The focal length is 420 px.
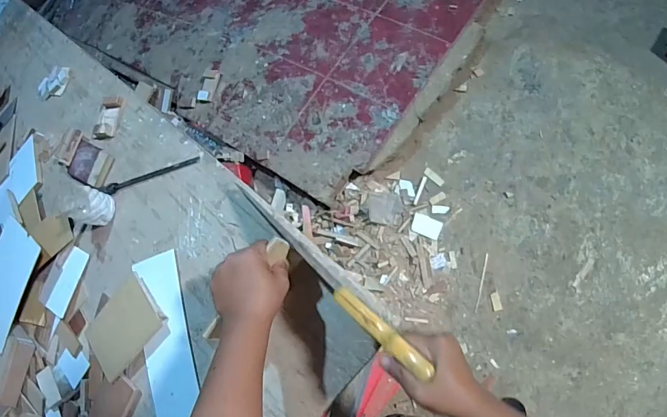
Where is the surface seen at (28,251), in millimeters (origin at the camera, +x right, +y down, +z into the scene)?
(-614, 66, 687)

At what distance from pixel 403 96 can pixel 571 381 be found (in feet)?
3.31

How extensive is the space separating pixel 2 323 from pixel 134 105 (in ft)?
1.76

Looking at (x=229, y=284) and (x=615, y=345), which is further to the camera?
(x=615, y=345)

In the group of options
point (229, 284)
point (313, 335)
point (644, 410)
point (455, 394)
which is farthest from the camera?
point (644, 410)

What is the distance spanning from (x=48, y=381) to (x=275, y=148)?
977 millimetres

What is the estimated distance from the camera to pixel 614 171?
113.5 cm

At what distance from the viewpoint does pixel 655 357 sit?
0.96 m

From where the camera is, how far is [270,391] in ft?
1.87

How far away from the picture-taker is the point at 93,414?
24.93 inches

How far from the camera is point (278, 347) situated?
1.926 ft

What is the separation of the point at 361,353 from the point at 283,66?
1.17 m

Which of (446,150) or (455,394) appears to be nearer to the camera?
(455,394)

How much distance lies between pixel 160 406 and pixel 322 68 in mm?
1155

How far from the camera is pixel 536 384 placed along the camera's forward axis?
3.497ft

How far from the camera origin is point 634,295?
1.03m

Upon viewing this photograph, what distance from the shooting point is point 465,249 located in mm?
1238

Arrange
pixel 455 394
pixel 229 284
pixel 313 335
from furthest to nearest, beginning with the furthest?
pixel 313 335 → pixel 229 284 → pixel 455 394

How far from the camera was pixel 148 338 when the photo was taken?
2.101 feet

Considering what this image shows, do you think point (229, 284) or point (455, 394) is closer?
point (455, 394)

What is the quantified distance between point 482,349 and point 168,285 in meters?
0.92

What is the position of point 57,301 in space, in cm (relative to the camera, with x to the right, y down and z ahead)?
(-56.7, 17.4, 71.8)

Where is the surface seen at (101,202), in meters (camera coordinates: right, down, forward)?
(-0.435, -0.022, 0.713)
